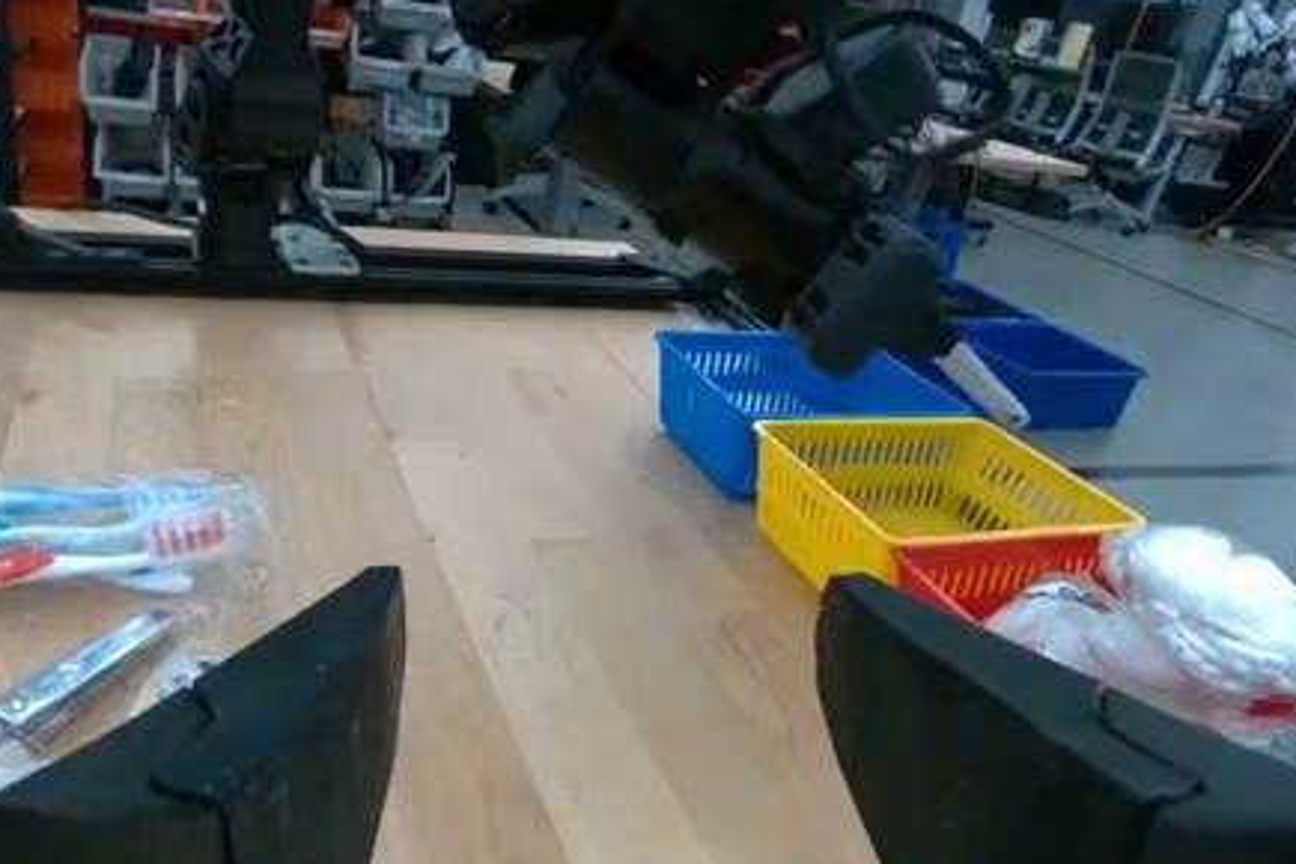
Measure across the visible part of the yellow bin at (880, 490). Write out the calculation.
Physical size ≈ 16.6 cm
Edges: (758, 503), (1118, 503)
Size in pixels = 1118 − 758 = 360 px
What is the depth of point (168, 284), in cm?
64.7
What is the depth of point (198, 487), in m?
0.401
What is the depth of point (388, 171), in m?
2.277
